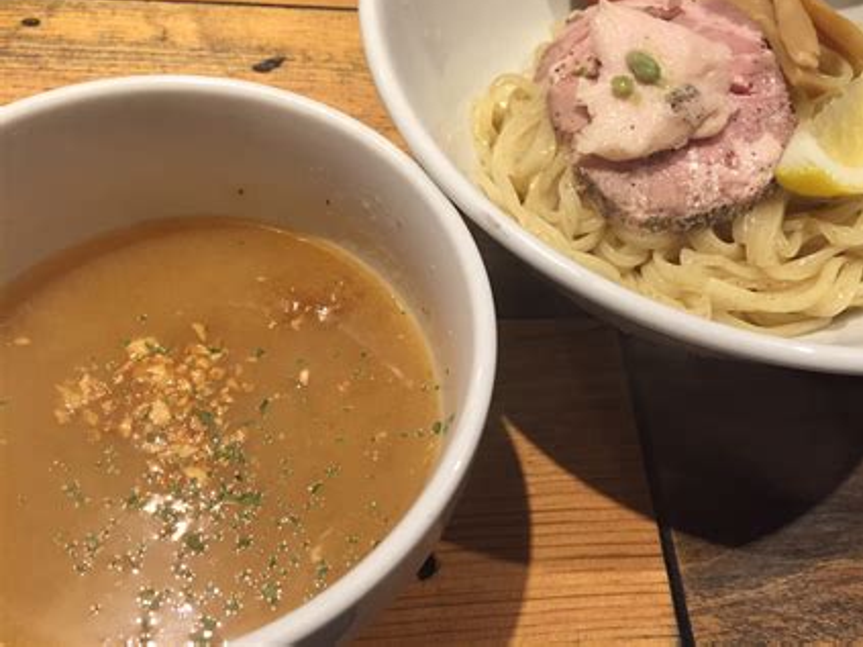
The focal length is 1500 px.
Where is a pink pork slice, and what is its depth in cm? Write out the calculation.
Pixel: (700, 160)
Opposite edges: (537, 76), (780, 154)
Apparent size = √((780 - 537)² + (154 - 76)²) = 255 px
Actual size ≈ 8.3 cm
Distance = focal length × actual size / apparent size = 1500 × 8.3 / 255 = 48.8 cm
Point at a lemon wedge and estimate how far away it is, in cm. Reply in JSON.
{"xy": [855, 133], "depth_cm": 49.5}
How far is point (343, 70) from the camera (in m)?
0.559
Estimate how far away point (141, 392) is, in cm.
41.8
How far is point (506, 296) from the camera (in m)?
0.506
